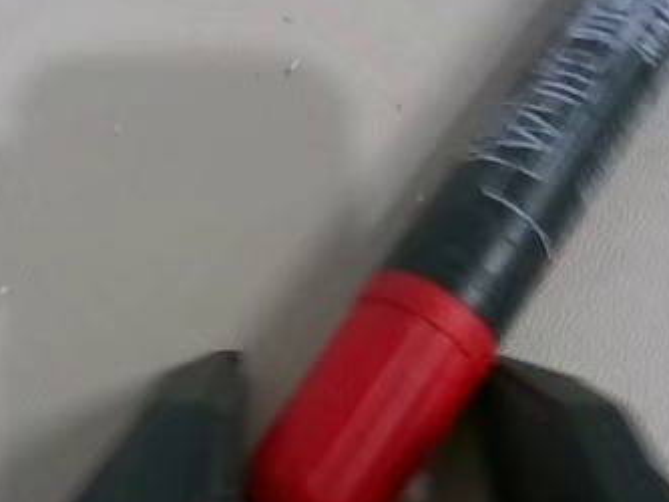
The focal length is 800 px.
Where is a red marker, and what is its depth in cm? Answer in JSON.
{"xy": [408, 358], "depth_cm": 8.8}
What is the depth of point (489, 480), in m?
0.09
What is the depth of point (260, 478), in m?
0.09
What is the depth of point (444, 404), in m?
0.09
